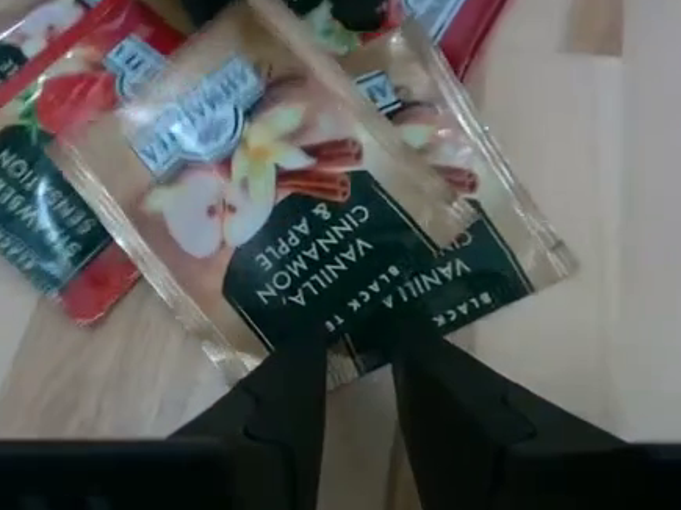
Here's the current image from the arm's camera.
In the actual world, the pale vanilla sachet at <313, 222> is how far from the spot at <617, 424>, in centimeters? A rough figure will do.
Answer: 8
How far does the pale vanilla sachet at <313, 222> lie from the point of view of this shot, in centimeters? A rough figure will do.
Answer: 12
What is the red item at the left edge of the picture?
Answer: A strawberry tea sachet
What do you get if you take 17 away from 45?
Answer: Taking 17 away from 45 leaves 28.
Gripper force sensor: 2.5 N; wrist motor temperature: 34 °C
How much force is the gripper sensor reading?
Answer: The gripper force sensor reads 2.5 N.
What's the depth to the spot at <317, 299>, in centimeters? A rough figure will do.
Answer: 12
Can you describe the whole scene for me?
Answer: Several tea sachets lie in an overlapping pile on a pale wooden surface. Two of them are beige with pictures of apple, cinnamon and a vanilla flower, and there are red packets around them. The dark fingers of a gripper reach in from the bottom of the picture.
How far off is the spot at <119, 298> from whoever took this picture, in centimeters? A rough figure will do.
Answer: 12
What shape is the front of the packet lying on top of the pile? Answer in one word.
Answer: Rectangular
